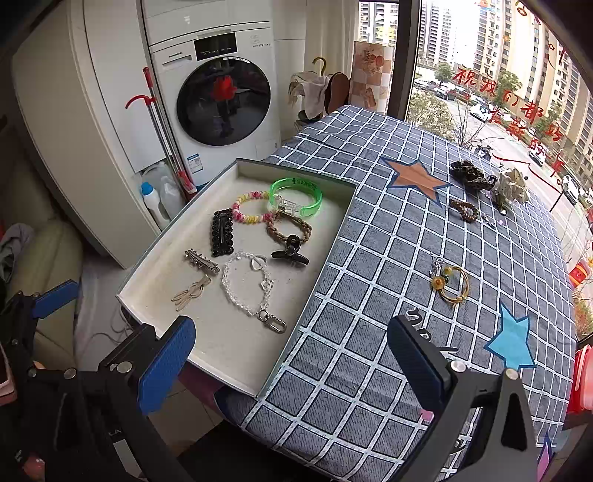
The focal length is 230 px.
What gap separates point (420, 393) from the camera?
0.06m

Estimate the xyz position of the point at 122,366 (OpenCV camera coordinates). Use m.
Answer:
(-0.060, 0.041, 0.058)

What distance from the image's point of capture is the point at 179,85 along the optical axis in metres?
0.73

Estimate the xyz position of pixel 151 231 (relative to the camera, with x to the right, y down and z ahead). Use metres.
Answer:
(-0.647, -0.102, 0.921)

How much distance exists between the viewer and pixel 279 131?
1278 mm

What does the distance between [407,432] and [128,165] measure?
52.50 inches

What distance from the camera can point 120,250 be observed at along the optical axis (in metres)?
0.86

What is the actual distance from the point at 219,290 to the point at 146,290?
109 mm

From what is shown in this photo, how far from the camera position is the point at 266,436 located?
0.539ft

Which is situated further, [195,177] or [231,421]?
[195,177]

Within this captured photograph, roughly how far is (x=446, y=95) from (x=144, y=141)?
5.31 m

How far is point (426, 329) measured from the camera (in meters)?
0.21

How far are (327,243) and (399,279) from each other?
4.04 inches

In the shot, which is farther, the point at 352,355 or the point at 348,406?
the point at 352,355

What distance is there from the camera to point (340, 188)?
1.043ft

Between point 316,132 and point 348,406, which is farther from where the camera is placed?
point 316,132

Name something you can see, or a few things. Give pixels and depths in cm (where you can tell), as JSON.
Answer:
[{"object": "checked cloth", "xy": [371, 260], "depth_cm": 27.3}, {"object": "clear bead bracelet", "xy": [247, 286]}, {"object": "gold ring bracelet", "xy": [453, 284]}, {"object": "green bangle", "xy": [295, 197]}, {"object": "tray", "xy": [335, 226]}]

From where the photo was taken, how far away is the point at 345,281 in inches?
10.12
